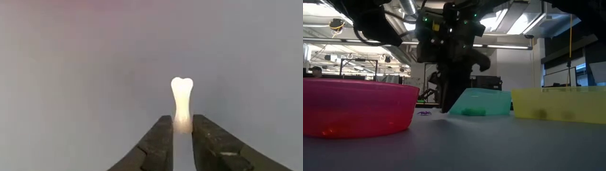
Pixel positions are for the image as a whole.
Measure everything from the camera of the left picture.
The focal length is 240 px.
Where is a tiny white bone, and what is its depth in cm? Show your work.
Pixel: (182, 96)
Opposite edges: (182, 78), (182, 133)
Size in the image = 133 - 78 = 55 px
Physical size ≈ 2.6 cm
Distance = focal length * physical size / size in the image = 240 * 2.6 / 55 = 11.3 cm
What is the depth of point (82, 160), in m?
0.13
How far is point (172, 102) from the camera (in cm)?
12.4
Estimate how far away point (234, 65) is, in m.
0.12
